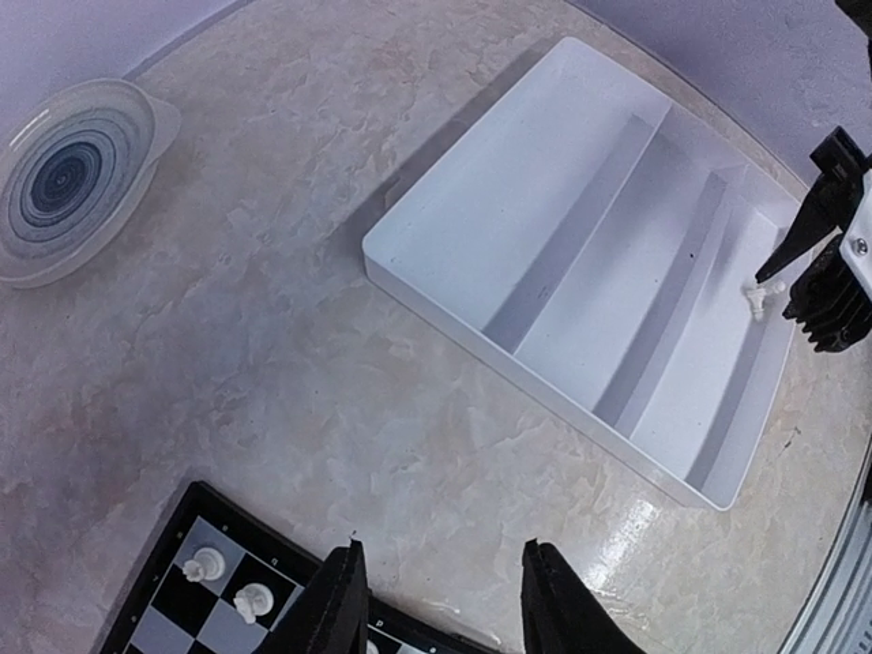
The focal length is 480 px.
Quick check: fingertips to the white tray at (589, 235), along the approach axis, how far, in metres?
Measured along the approach axis, the fingertips are short of the white tray at (589, 235) by 0.25 metres.

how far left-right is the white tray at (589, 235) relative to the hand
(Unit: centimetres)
Lining my fingers up with the white tray at (589, 235) takes a sideways move of 10 centimetres right.

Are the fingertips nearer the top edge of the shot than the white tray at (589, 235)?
No.

